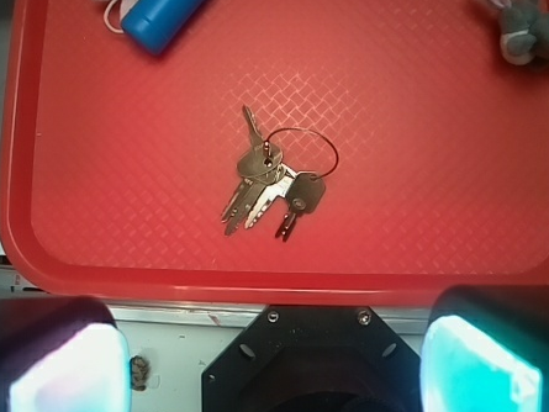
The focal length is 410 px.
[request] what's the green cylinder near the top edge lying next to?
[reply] the cylinder near the top is actually blue, not green, and there's a white loop of cord beside it.
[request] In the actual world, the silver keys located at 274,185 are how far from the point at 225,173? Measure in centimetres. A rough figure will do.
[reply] Just about 4 centimeters.
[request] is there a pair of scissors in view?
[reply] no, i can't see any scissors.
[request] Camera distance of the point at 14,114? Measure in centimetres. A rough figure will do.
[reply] Looks like 28 centimeters.
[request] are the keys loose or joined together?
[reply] they're joined together on a thin wire ring.
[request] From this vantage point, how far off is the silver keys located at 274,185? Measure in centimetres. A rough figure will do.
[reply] 29 centimeters or so.
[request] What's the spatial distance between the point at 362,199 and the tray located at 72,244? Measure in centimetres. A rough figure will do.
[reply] Roughly 21 centimeters.
